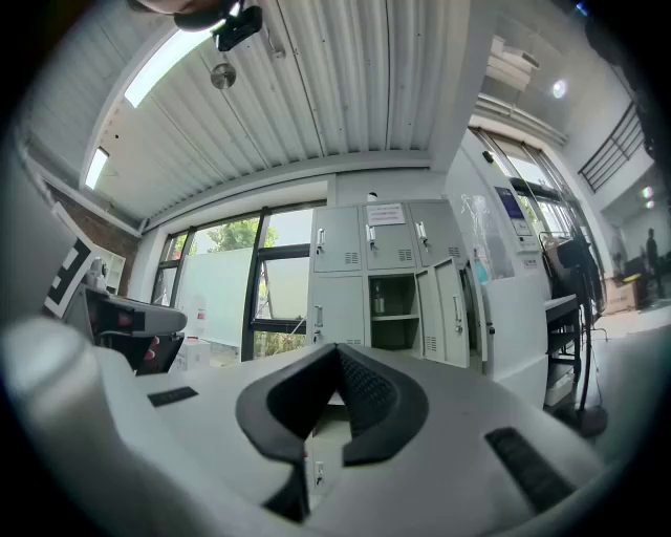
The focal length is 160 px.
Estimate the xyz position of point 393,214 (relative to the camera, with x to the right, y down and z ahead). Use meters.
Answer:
(0.348, -0.298, 0.899)

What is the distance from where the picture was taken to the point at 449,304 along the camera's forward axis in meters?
0.543

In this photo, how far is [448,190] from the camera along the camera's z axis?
141.0 cm

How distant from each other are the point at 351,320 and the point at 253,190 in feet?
6.736

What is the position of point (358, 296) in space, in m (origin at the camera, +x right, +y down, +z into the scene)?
(0.111, 0.164, 0.782)

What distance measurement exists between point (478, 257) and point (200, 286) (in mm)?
3174

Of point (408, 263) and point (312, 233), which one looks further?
point (312, 233)

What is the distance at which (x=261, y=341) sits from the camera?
157.5 centimetres

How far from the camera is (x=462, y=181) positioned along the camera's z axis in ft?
4.644

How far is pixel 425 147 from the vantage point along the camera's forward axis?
1.470 metres

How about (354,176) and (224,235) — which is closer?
(354,176)

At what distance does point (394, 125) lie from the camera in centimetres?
128.2

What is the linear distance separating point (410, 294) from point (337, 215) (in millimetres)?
660

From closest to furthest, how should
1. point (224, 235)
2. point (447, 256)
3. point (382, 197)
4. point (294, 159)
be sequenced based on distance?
point (447, 256), point (382, 197), point (294, 159), point (224, 235)

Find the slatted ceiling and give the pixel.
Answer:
[315, 94]

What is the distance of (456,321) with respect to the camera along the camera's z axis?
491mm

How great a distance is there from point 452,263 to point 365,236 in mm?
476

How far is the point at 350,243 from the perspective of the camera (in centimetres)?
88.3
